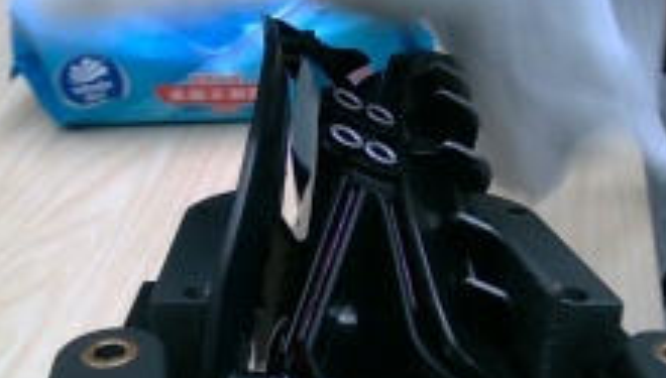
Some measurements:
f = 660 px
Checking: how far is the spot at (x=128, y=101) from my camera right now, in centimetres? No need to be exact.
about 32 cm
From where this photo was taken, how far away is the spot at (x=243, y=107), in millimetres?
about 331 mm
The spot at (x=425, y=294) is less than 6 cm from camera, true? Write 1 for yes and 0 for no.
0
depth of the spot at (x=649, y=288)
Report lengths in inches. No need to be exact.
about 10 in
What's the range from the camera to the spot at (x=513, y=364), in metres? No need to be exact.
about 0.08 m
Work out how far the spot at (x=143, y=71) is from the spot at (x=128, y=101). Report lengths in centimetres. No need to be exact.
about 2 cm
